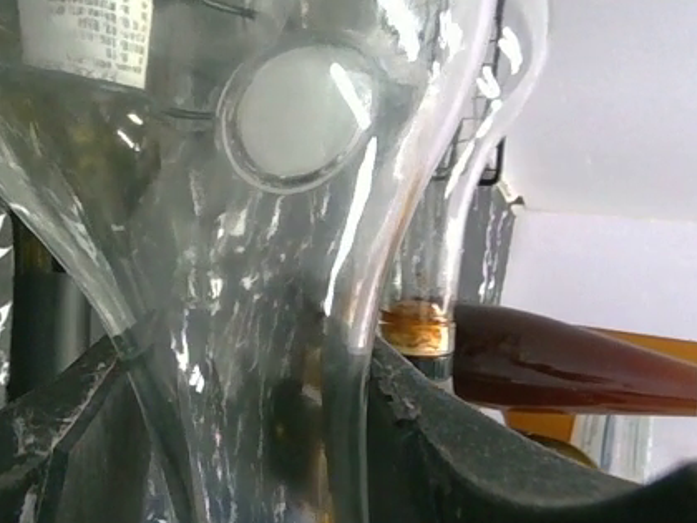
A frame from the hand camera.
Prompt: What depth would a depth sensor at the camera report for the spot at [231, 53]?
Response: 104 millimeters

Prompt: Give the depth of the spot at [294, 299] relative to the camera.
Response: 110 millimeters

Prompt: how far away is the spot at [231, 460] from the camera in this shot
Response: 107 millimeters

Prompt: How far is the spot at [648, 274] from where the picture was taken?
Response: 1054 millimeters

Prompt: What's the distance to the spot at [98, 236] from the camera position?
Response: 102 millimeters

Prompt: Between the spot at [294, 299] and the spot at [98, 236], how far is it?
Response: 31 millimeters

